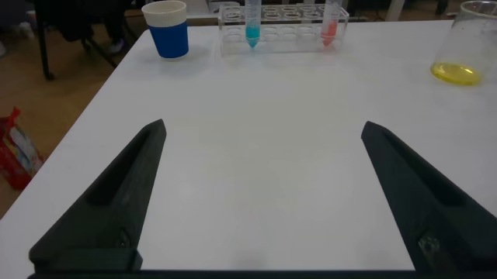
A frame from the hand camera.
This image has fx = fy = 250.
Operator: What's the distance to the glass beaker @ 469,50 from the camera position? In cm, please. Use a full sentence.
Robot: The depth at the glass beaker @ 469,50 is 36.8 centimetres.
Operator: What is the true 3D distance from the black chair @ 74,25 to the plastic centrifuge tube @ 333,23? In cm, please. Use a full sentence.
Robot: The plastic centrifuge tube @ 333,23 lies at a distance from the black chair @ 74,25 of about 169.9 centimetres.
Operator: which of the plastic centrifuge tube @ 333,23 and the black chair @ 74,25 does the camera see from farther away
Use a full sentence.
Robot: Ranking the plastic centrifuge tube @ 333,23 and the black chair @ 74,25 by depth, the farther comes out as the black chair.
